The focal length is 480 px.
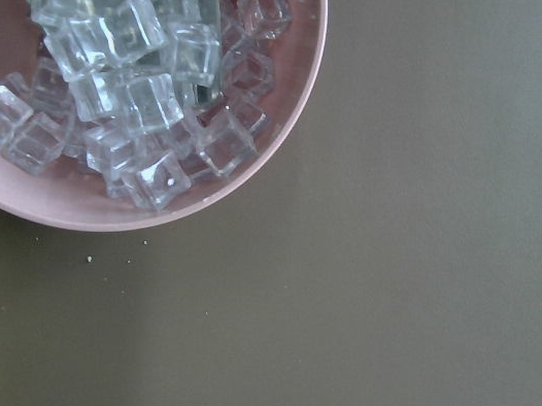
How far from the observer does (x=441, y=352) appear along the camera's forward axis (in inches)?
12.92

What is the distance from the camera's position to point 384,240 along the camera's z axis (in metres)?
0.321

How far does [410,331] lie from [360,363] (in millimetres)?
41

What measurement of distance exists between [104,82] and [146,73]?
0.020 metres

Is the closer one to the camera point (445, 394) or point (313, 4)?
point (313, 4)

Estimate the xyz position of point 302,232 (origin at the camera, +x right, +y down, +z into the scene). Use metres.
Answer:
(0.021, 0.020, 0.317)

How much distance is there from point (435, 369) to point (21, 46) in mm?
335

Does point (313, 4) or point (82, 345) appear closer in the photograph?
point (313, 4)

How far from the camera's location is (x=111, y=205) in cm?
24.5

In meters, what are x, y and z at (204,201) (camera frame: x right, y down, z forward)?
(-0.030, -0.001, 0.216)

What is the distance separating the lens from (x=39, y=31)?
11.10 inches

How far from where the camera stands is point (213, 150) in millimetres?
238

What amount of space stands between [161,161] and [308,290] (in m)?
0.141

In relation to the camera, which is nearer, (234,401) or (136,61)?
(136,61)

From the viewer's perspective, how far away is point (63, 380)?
31.2 cm

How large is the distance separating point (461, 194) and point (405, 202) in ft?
0.125

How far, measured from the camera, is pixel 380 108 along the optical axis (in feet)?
1.034

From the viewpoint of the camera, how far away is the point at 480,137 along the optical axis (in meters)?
0.321

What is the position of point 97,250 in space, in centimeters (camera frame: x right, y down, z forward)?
(-11.3, 3.1, 30.8)

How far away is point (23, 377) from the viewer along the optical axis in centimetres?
31.0

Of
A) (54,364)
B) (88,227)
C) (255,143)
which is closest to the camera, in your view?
(88,227)

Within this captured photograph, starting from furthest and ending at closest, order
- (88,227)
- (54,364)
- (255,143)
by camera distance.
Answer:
(54,364)
(255,143)
(88,227)

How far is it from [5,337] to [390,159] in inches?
10.96
